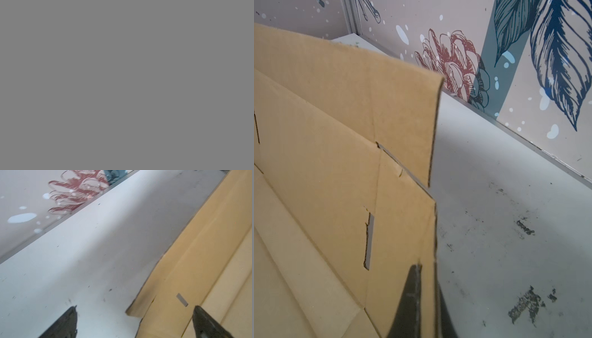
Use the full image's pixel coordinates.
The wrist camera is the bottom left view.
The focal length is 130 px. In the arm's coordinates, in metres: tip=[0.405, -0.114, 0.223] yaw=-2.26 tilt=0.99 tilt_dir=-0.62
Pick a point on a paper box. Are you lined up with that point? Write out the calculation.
Paper box: pixel (249, 265)
Going straight down, the gripper lands at: (144, 315)
Error right in the picture ≈ 0.242 m
Error up in the picture ≈ 0.090 m
Picture right, in the arm's axes = (cos(yaw), sin(yaw)) = (cos(-2.26), sin(-2.26)) = (-0.636, -0.772)
Picture up, in the arm's axes = (-sin(yaw), cos(yaw)) = (0.772, -0.636)
Move = error right · picture right + error up · picture up = 0.242 · (-0.636, -0.772) + 0.090 · (0.772, -0.636) = (-0.084, -0.244) m
Goal = tip + move = (0.405, -0.114) + (-0.084, -0.244) = (0.321, -0.358) m
Distance to move = √((-0.084)² + (-0.244)²) = 0.258 m
Lined up (within 0.02 m)? 0.258 ≥ 0.02, so no
